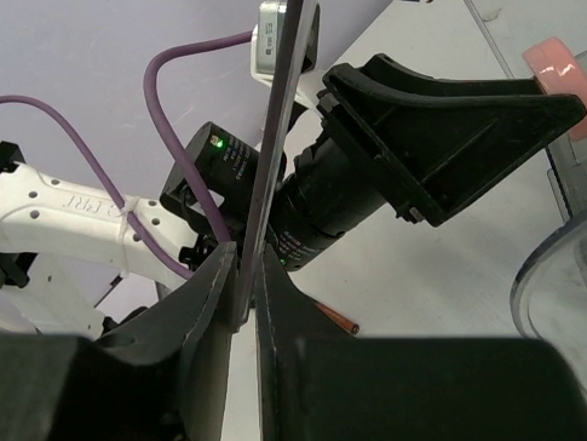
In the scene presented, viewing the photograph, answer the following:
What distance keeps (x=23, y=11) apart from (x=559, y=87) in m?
0.763

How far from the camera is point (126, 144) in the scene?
858 millimetres

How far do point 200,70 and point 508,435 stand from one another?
885 millimetres

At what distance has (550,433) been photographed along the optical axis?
3.1 centimetres

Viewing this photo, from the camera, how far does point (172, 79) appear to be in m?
0.836

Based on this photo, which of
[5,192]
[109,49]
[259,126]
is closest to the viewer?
[5,192]

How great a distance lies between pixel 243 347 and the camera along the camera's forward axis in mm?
617

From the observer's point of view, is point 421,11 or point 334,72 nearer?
point 334,72

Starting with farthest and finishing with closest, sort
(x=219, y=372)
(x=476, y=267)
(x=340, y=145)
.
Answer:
(x=476, y=267)
(x=340, y=145)
(x=219, y=372)

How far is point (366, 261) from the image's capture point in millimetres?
568

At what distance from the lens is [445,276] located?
0.486 m

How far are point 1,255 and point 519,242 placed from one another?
1.534 ft

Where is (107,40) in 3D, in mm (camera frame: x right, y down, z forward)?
(-314, -302, 765)

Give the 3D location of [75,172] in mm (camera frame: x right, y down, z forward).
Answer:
(-400, -88, 843)

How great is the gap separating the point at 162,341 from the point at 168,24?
82.5 cm

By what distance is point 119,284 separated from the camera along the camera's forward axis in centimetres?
96.3

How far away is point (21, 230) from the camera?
14.43 inches

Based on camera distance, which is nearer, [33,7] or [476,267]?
[476,267]

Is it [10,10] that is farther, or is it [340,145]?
[10,10]

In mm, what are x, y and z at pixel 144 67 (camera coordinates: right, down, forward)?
(-262, -269, 808)

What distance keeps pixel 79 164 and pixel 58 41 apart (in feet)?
0.704

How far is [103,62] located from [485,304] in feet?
2.275

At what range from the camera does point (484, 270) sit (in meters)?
0.463
